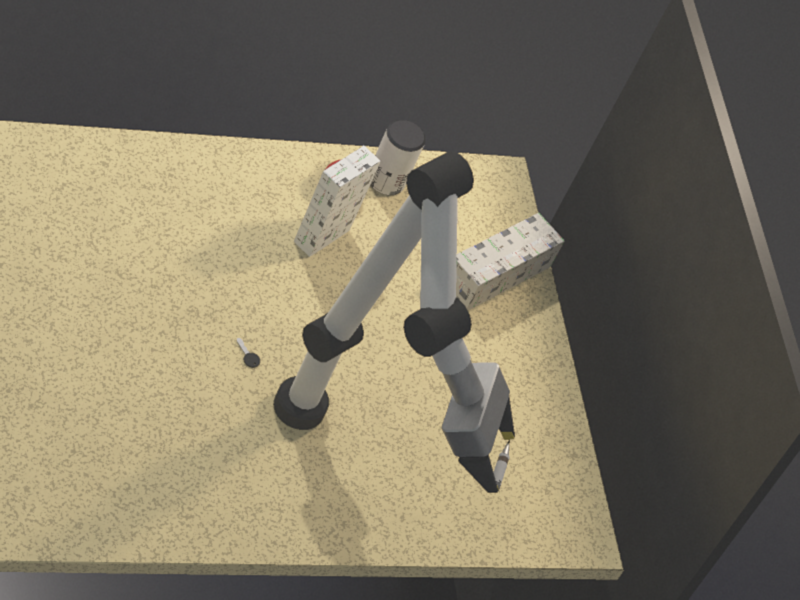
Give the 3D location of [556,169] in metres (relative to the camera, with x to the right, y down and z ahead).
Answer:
(0.347, -0.289, 5.610)

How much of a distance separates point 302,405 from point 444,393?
0.862 feet

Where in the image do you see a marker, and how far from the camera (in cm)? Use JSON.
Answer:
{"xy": [501, 464], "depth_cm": 351.9}

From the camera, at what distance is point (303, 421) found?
12.474 feet

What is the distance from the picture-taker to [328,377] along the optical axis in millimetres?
3753

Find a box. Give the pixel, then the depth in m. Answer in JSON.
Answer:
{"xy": [336, 200], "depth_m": 3.933}

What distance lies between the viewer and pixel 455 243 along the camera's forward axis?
3.353 metres

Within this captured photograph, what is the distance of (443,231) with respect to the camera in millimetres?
3340

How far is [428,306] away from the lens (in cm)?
333.0

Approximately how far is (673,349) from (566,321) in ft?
1.449

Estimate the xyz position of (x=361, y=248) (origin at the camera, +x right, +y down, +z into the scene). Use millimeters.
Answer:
(-62, -83, 4078)

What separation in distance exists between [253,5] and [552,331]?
1.797m

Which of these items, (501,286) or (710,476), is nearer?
(710,476)

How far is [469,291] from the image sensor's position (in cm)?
402.9

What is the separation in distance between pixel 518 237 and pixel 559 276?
0.362 meters

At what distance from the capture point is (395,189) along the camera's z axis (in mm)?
4150

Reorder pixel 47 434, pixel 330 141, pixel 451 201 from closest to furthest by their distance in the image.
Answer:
pixel 451 201 < pixel 47 434 < pixel 330 141

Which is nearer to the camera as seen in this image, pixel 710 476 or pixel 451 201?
pixel 451 201

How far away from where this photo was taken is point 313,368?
146.89 inches
